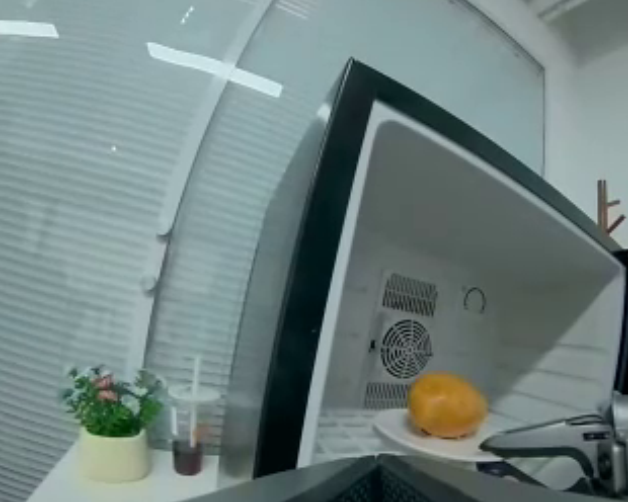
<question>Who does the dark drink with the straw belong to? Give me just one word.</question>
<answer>Unknown</answer>
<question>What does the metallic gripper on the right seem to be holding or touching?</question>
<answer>The edge of a white plate</answer>
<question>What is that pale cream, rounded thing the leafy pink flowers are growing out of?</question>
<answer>A flower pot</answer>
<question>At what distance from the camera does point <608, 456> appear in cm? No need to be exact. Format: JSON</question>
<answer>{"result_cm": 10}</answer>
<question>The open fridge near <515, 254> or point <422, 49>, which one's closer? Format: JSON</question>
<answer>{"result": "open fridge near <515, 254>"}</answer>
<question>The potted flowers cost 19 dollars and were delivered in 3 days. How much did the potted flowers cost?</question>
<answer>19 dollars</answer>
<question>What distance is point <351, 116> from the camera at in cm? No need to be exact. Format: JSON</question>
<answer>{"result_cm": 17}</answer>
